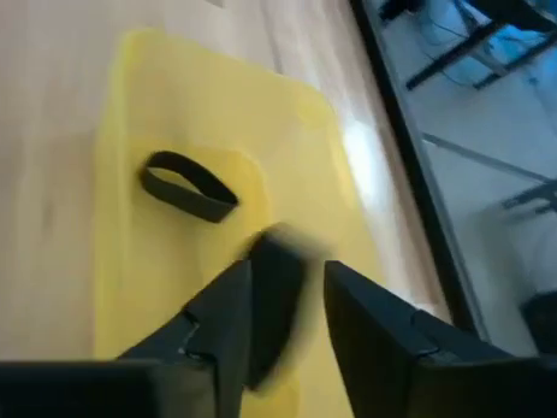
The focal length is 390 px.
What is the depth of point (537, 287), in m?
2.410
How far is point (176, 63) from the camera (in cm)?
18.5
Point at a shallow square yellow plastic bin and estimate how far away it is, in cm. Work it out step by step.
Location: (197, 104)
Edges: (96, 202), (339, 133)
Span in the image = sqrt((339 - 96)^2 + (202 - 133)^2) = 253 px
Physical span: about 13.8 cm
Distance = focal length * physical span / span in the image = 390 * 13.8 / 253 = 21.3 cm
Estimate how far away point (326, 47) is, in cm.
38.9
